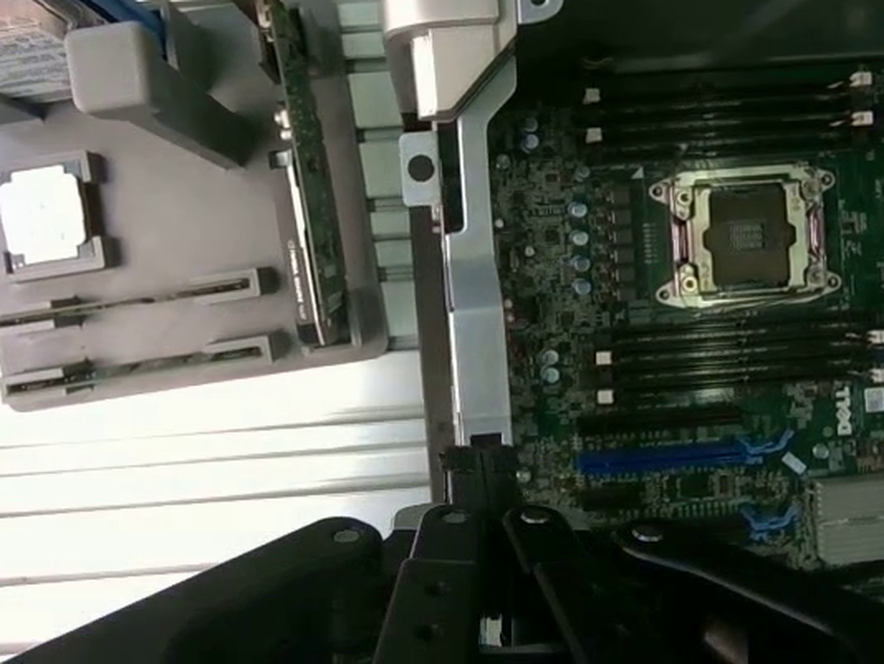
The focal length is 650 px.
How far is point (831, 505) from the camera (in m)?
0.354
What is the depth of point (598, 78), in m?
0.347
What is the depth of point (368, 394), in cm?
36.7
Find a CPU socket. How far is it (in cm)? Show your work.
Position in the image: (745, 224)
Opposite edges: (670, 241), (822, 231)
Size in the image = √((822 - 670)² + (241 - 231)²) = 152 px
Real size ≈ 8.4 cm
Depth = focal length × real size / size in the image = 650 × 8.4 / 152 = 35.9 cm
